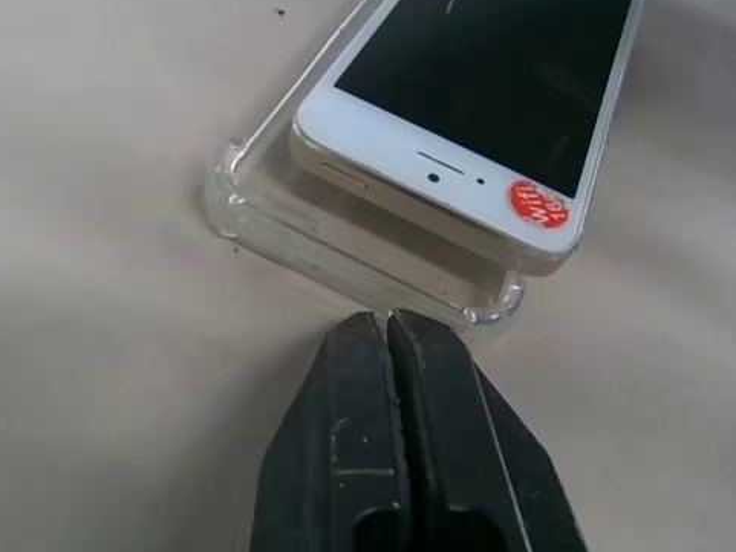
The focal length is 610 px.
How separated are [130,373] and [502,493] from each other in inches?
2.37

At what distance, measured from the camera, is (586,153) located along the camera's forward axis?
0.125 m

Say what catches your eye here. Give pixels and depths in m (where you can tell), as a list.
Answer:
- clear plastic phone case [250, 208]
- white smartphone [479, 80]: 0.129 m

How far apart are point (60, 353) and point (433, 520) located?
0.064 m

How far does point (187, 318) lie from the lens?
0.099 m

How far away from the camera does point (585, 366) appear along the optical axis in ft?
0.382

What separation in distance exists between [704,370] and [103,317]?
0.372 ft

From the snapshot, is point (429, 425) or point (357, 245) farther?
point (357, 245)

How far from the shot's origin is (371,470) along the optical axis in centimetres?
6.0

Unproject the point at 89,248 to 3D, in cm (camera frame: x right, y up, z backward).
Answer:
(-4.7, 0.5, -10.0)

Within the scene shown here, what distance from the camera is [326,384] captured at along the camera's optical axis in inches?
2.81

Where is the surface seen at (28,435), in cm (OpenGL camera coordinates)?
(-4.9, -2.3, -8.2)

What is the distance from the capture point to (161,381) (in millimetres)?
92

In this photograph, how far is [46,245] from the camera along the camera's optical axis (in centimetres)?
9.8

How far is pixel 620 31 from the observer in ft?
0.512

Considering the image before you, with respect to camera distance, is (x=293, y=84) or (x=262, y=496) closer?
(x=262, y=496)

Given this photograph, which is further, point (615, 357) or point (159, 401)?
point (615, 357)

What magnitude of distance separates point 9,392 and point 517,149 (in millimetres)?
99
